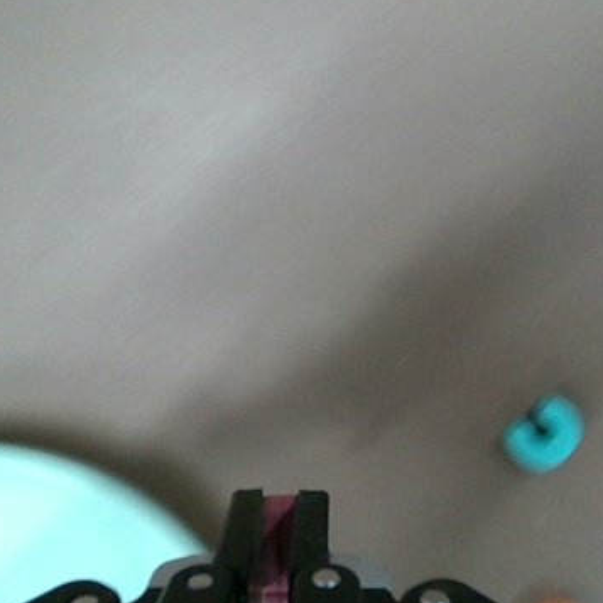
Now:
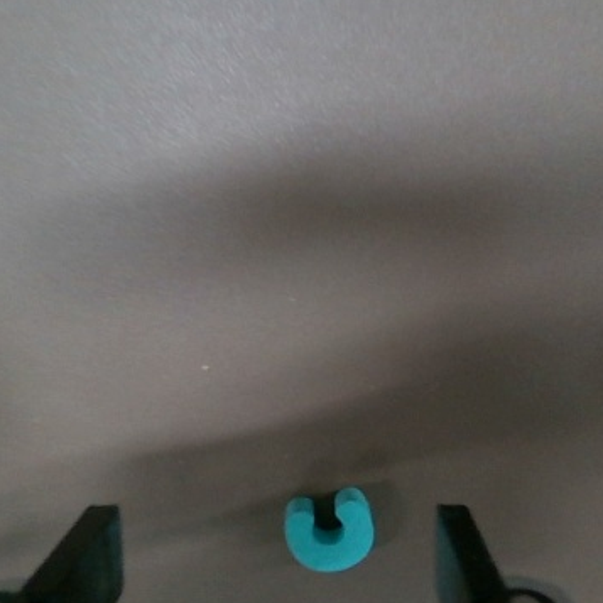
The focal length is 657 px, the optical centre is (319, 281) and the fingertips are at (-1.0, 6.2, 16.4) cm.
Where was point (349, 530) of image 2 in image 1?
[559, 425]
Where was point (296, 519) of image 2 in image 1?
[515, 437]
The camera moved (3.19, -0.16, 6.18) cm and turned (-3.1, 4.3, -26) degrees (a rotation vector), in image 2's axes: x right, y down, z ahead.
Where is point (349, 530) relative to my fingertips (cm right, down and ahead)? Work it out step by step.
Same point in image 1: (559, 425)
Lens distortion: small
With the camera's turn undone = (559, 425) rotated by (3.1, -4.3, 26) degrees = (427, 463)
Parallax in x = 427 - 349 = 78 px
Pixels from centre = 427 - 319 = 108 px
Depth = (focal length · move right - pixels from centre · move ahead) / parallax = (657 · 3.19 - 108 · 6.18) / 78 = (2095.83 - 667.44) / 78 = 1428.39 / 78 = 18.3 cm
Right of the camera = (x - centre x) · depth / focal length = (349 - 319) · 18.3 / 657 = 0.8 cm
Down from the camera = (y - centre y) · depth / focal length = (530 - 281) · 18.3 / 657 = 6.9 cm
Offset = (right, down, depth) - fingertips = (0.8, 6.9, 18.3) - (-1.0, 6.2, 16.4) = (1.8, 0.7, 1.9) cm
Between the fingers? no
